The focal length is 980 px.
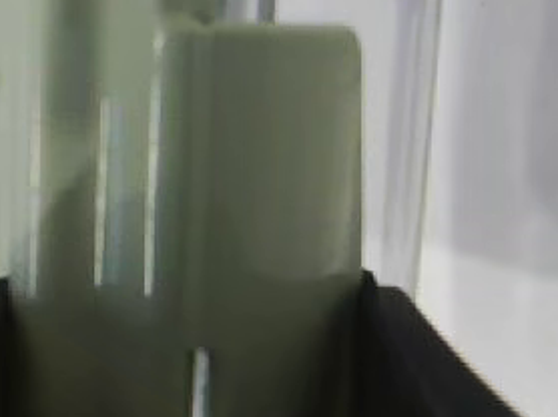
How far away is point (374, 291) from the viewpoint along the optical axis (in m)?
0.113

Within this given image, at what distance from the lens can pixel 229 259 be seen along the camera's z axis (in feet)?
0.318

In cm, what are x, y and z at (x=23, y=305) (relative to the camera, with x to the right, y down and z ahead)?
(-2.8, 1.1, 10.6)

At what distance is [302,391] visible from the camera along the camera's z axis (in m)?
0.105

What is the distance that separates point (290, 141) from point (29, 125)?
0.028 metres

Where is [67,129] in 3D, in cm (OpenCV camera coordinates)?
(-2.2, -0.8, 9.9)

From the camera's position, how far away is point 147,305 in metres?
0.096

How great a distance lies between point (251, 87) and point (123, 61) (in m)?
0.013

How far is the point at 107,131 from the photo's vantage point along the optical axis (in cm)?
9.7

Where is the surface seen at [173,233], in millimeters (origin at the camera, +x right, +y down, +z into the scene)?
(-10, 2, 94)

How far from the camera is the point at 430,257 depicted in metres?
0.227

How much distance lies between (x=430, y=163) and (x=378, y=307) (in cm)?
12.1

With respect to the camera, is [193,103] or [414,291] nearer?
[193,103]

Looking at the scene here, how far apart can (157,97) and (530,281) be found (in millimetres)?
133

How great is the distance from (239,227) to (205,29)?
0.065ft

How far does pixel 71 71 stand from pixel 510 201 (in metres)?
0.132

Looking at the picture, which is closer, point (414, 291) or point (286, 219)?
point (286, 219)

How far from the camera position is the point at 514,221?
0.688 feet

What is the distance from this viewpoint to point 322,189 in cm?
10.2

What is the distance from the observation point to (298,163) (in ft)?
0.326

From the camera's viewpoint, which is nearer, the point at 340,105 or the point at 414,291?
the point at 340,105
